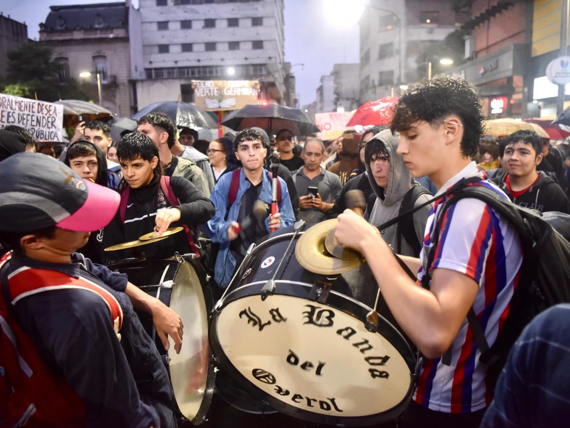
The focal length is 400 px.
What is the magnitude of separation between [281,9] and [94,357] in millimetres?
80659

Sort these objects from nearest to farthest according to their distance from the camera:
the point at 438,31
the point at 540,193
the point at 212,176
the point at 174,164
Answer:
1. the point at 540,193
2. the point at 174,164
3. the point at 212,176
4. the point at 438,31

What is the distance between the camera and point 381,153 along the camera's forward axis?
3000 millimetres

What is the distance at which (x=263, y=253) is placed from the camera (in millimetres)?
2242

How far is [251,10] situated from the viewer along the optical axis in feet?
176

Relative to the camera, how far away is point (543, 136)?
28.4 ft

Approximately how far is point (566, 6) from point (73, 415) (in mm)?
12213

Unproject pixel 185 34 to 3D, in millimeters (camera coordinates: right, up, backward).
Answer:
(-13267, 23948, -53965)

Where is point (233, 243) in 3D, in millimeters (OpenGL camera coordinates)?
(-523, -302, -4122)

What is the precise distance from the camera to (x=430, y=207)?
2.64 meters

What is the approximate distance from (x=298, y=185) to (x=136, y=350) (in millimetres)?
4768

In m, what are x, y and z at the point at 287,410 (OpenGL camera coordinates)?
(0.01, -1.12, -2.30)

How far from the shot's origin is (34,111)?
270 inches

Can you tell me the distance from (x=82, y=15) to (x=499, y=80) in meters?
53.2

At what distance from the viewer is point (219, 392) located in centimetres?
328

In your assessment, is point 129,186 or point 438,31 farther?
point 438,31

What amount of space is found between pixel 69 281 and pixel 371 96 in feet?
186

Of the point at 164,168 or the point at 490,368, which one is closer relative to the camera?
the point at 490,368

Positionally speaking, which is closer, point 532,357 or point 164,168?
point 532,357

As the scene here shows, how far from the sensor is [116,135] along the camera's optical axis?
9.93 m

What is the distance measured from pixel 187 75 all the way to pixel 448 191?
54.0m

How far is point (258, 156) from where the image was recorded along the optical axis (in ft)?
14.1

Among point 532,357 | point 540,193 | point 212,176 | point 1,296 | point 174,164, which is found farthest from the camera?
point 212,176
